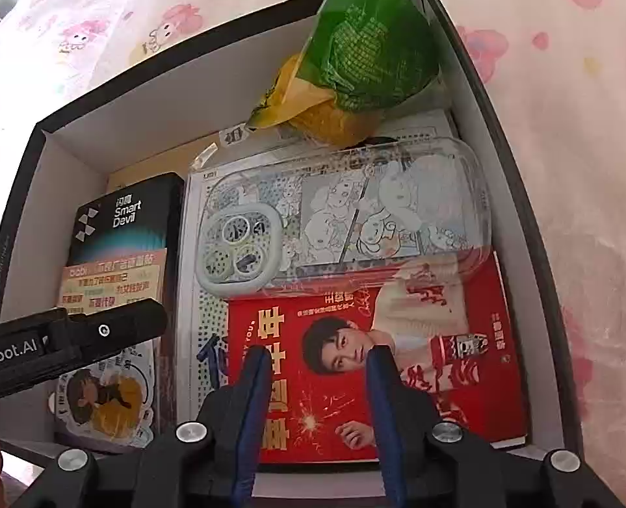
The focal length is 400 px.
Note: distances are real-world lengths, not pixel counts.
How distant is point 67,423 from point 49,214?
0.509 ft

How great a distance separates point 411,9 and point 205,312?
0.19m

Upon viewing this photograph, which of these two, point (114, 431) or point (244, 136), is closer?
point (114, 431)

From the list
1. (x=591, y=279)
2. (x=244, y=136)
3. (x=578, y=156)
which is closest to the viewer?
(x=591, y=279)

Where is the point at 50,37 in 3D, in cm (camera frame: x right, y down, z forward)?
(-41.9, -34.3, 46.7)

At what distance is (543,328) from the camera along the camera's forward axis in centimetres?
10.9

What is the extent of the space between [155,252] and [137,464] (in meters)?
0.18

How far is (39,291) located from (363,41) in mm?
265

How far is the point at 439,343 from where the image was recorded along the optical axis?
166 mm

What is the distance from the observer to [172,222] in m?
0.24

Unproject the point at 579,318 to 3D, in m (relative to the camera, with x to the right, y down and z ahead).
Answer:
(0.131, 0.032, 0.164)

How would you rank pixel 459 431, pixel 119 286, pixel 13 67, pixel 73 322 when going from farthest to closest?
pixel 13 67 → pixel 119 286 → pixel 73 322 → pixel 459 431

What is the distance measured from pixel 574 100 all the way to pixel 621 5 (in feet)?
0.38

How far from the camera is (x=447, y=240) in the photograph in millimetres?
172

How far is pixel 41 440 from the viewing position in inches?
8.14

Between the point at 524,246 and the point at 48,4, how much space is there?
0.94 metres

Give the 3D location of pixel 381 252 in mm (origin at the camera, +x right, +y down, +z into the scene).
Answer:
(32, -1, 182)

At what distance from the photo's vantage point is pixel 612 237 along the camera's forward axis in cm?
16.7

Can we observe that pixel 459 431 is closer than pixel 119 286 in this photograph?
Yes

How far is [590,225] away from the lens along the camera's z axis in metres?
0.17

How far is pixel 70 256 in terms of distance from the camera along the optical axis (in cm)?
26.8

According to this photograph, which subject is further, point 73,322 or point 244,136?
point 244,136

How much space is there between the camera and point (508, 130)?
211 millimetres
